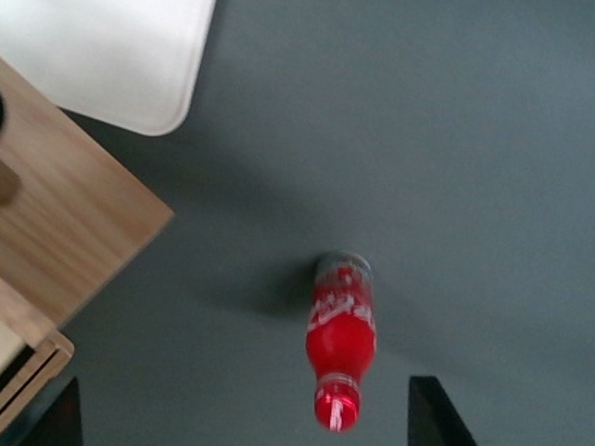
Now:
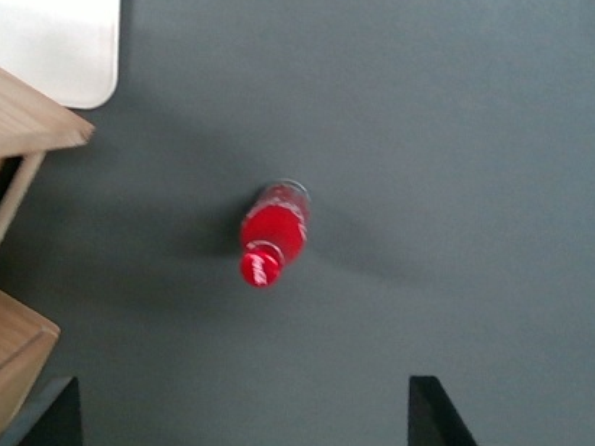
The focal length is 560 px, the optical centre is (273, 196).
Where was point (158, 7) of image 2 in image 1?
[249, 39]
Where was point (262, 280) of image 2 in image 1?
[337, 424]
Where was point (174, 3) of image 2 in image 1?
[269, 38]
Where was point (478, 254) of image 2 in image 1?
[536, 364]
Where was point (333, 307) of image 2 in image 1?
[370, 385]
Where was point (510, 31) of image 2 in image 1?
out of view
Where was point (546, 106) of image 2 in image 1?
out of view
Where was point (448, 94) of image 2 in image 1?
[551, 201]
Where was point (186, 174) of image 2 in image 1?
[243, 223]
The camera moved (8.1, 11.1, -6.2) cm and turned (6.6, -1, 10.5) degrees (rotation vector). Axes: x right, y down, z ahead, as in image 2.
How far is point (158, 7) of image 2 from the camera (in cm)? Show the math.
Same point in image 1: (249, 39)
Lens distortion: small
With the camera's turn undone = (249, 39) rotated by (-6.6, 1, -10.5) degrees = (238, 112)
Parallax in y = 112 - 7 = 105 px
Pixels from centre = 112 - 196 = -84 px
Depth = (focal length × move down - pixels from centre × move ahead) / parallax = (560 × 11.1 - (-84) × (-6.2)) / 105 = (6216 - 520.8) / 105 = 5695.2 / 105 = 54.2 cm
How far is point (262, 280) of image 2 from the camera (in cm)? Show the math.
Same point in image 1: (337, 424)
Lens distortion: small
With the camera's turn undone = (337, 424) rotated by (-6.6, 1, -10.5) degrees = (400, 486)
Parallax in y = 486 - 280 = 206 px
Pixels from centre = 486 - 196 = 290 px
Depth = (focal length × move down - pixels from centre × move ahead) / parallax = (560 × 11.1 - 290 × (-6.2)) / 206 = (6216 - (-1798)) / 206 = 8014 / 206 = 38.9 cm
